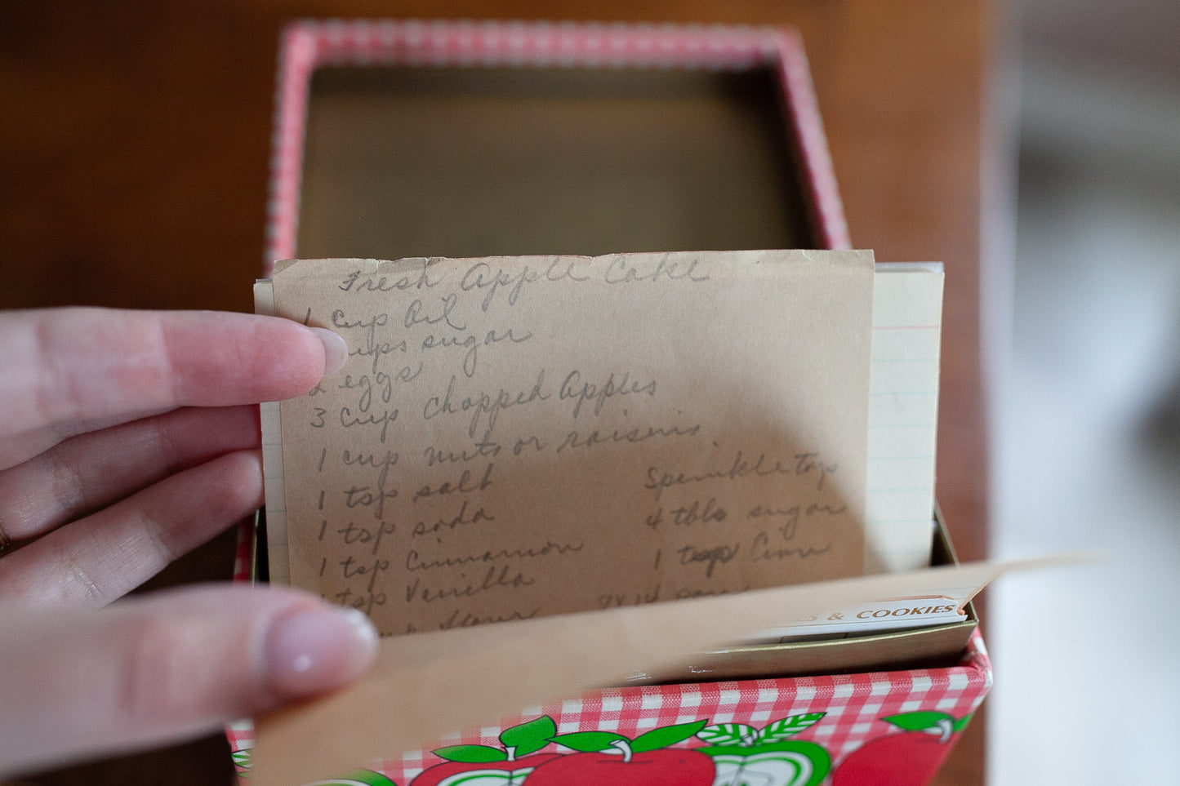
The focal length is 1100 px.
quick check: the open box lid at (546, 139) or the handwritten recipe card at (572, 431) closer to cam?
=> the handwritten recipe card
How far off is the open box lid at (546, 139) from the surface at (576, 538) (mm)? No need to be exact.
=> about 120 mm
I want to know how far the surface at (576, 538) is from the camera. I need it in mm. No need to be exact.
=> about 202 mm
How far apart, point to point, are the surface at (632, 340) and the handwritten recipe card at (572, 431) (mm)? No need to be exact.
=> about 20 mm
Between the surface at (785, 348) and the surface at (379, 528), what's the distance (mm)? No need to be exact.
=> about 81 mm
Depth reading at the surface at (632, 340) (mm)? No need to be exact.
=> about 199 mm
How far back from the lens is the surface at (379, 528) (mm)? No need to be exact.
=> about 199 mm
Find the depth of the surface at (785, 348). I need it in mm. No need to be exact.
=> about 202 mm
